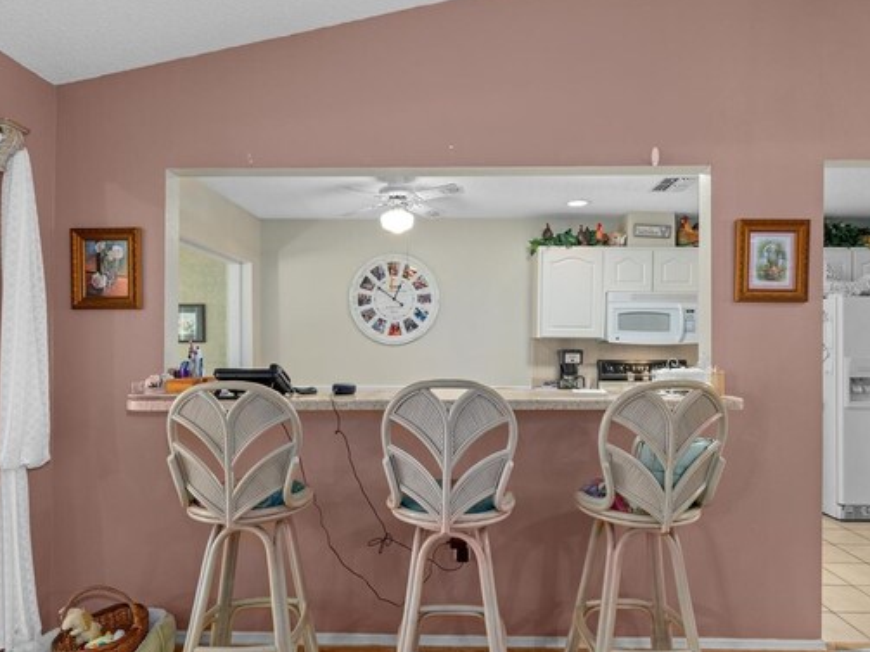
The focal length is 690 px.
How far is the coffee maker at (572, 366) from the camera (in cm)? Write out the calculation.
Edges: (570, 348), (570, 389)
Real size ≈ 33.1 cm
Apparent size = 389 − 348 = 41 px
Depth = focal length × real size ÷ apparent size = 690 × 33.1 ÷ 41 = 557.0 cm
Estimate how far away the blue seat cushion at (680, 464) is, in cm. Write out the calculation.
Edges: (637, 446), (713, 442)
Real size ≈ 24.0 cm
Apparent size = √((713 − 637)² + (446 − 442)²) = 76 px
Depth = focal length × real size ÷ apparent size = 690 × 24.0 ÷ 76 = 217.9 cm
